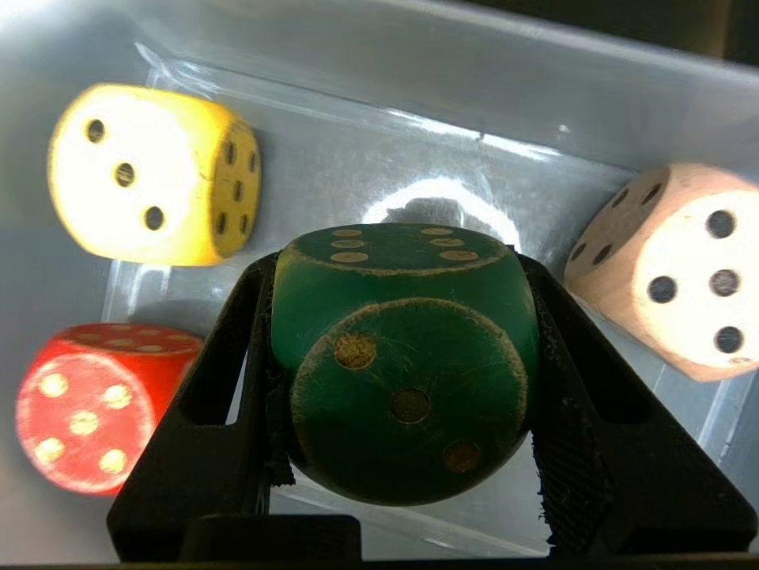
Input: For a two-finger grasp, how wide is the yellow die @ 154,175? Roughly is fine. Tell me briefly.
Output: About 67mm, judging by the image.
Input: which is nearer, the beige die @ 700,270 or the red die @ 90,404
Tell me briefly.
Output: The beige die is the nearer one.
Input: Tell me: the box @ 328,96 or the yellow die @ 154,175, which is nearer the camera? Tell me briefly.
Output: Pretty sure it's the yellow die.
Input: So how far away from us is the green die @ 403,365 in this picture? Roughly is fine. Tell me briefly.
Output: 76mm from the camera.
